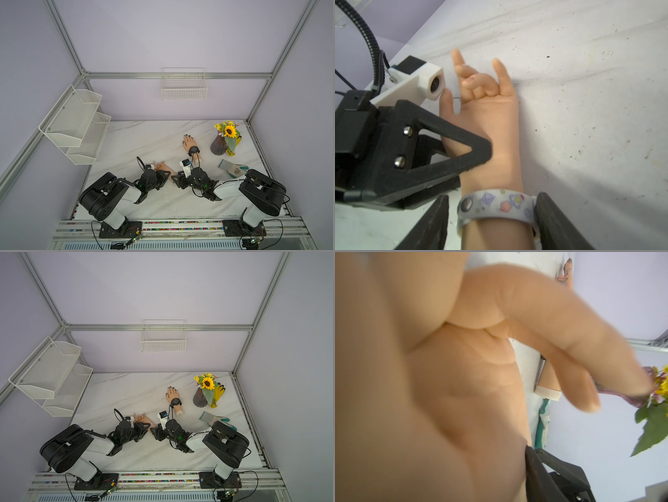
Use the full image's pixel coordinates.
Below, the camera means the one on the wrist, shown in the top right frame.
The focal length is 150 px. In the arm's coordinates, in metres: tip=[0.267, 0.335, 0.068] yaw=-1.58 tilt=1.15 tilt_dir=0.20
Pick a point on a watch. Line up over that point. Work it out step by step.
Watch: at (497, 206)
Going straight down, the gripper lands at: (495, 204)
Gap right in the picture ~ 0.000 m
Gap up in the picture ~ -0.001 m
Picture right, in the arm's axes = (cos(yaw), sin(yaw)) = (cos(-1.58), sin(-1.58)) = (-0.009, -1.000)
Picture up, in the arm's axes = (-sin(yaw), cos(yaw)) = (1.000, -0.009)
Move = gap right * picture right + gap up * picture up = 0.000 * (-0.009, -1.000) + (-0.001) * (1.000, -0.009) = (-0.001, 0.000) m
Goal = tip + move = (0.267, 0.335) + (-0.001, 0.000) = (0.266, 0.335) m
Distance to move = sqrt((-0.001)**2 + 0.000**2) = 0.001 m
Lined up before the move (within 0.02 m)? 0.001 < 0.02, so yes
